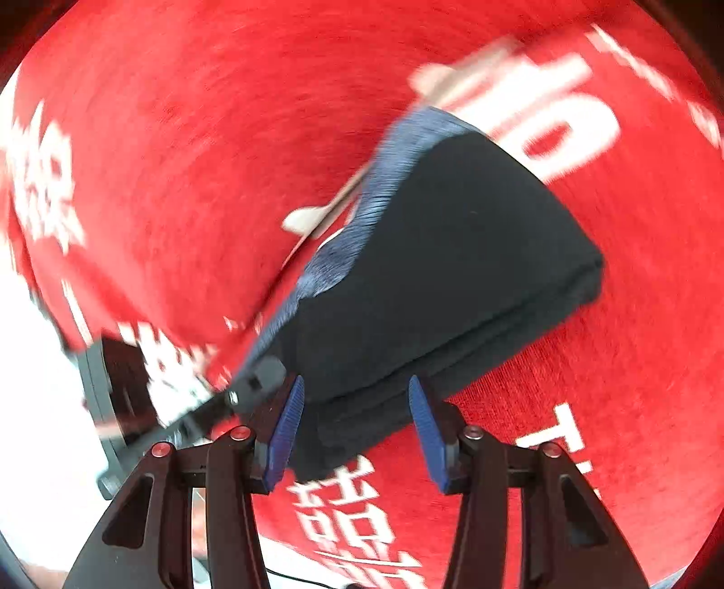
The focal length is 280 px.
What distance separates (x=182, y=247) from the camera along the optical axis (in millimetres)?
341

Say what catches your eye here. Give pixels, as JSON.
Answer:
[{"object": "waistband", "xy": [389, 181]}, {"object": "red cloth", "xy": [204, 136]}]

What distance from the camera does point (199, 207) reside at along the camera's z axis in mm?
309

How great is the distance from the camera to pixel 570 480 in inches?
2.08

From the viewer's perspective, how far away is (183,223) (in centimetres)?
31.8
